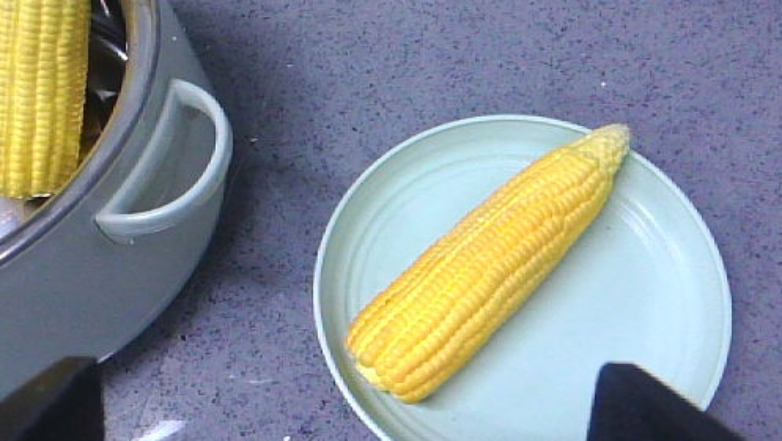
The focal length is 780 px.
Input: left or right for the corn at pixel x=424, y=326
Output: Right.
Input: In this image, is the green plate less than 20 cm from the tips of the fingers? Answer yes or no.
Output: No.
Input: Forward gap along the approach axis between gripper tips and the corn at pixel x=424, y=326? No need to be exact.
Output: ~21 cm.
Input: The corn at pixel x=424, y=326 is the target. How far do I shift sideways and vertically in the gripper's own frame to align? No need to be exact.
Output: Right 3 cm / down 10 cm.
